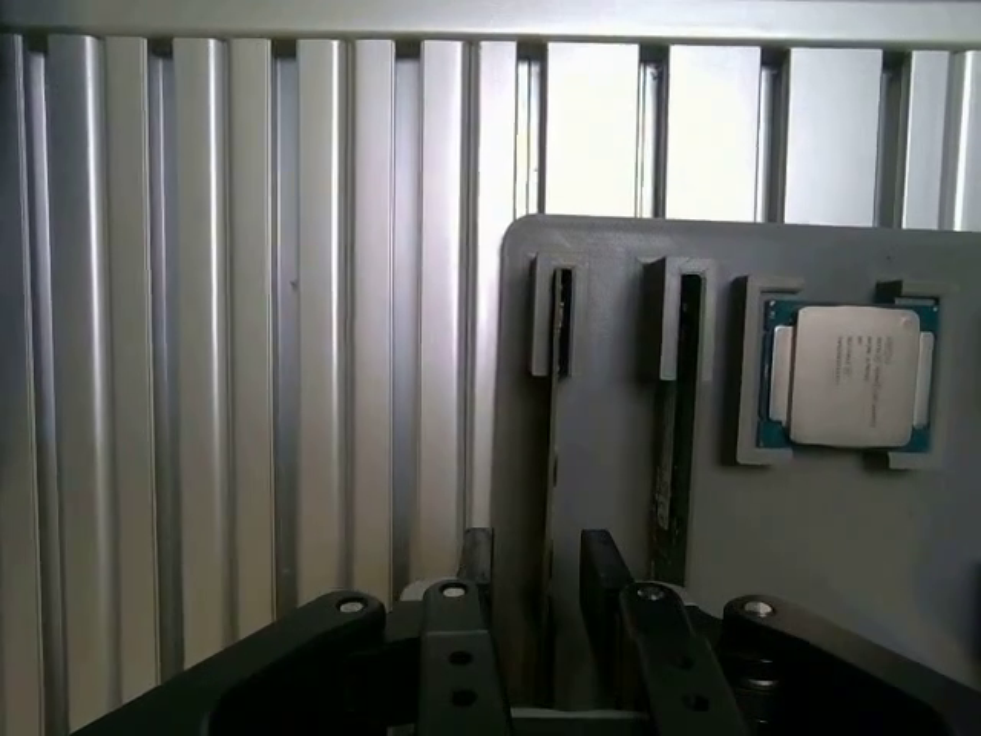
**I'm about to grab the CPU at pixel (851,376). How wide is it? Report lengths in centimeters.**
5.1

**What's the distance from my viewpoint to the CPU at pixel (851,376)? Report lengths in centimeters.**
18.0

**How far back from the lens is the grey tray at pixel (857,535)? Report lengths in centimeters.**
19.7

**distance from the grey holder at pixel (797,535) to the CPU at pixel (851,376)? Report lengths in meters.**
0.056

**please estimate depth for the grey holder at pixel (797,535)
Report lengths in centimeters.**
19.7

